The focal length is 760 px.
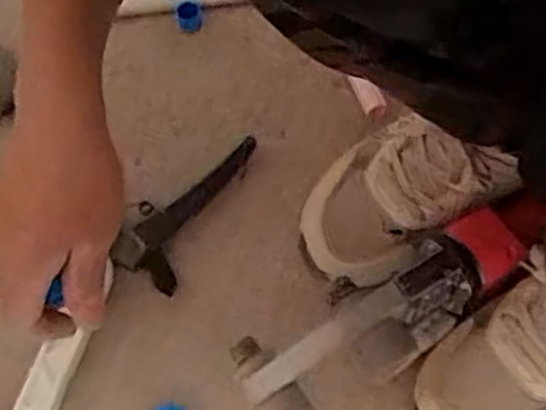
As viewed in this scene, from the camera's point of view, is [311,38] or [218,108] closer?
[311,38]

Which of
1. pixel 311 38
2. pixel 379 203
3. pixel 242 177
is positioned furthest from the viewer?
pixel 242 177

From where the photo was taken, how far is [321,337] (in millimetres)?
496

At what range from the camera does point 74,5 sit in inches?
17.72

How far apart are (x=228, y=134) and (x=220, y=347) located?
0.198 meters

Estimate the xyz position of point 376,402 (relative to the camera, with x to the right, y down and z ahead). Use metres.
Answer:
(0.078, 0.151, 0.578)

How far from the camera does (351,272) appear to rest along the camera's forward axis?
1.845 ft

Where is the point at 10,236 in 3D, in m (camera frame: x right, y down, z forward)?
(-0.148, 0.018, 0.431)

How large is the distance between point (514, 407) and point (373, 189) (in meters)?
0.186

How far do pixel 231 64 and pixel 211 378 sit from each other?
0.984 ft

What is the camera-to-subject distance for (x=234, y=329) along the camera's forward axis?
607 millimetres

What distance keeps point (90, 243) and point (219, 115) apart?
28.3 centimetres

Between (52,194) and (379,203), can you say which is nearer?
(52,194)

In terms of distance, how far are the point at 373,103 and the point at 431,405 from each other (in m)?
0.272

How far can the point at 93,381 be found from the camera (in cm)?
58.3

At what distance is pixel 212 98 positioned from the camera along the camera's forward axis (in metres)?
0.708

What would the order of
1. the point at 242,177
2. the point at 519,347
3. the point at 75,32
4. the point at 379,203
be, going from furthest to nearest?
the point at 242,177 > the point at 379,203 > the point at 519,347 > the point at 75,32

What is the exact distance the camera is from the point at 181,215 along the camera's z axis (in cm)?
64.0

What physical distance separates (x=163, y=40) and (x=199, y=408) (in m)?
0.347

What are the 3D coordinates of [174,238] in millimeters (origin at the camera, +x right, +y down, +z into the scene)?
(-81, 27, 630)

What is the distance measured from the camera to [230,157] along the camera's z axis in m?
0.657

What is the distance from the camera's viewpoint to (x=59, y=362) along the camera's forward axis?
55.9 cm

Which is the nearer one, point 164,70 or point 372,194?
point 372,194
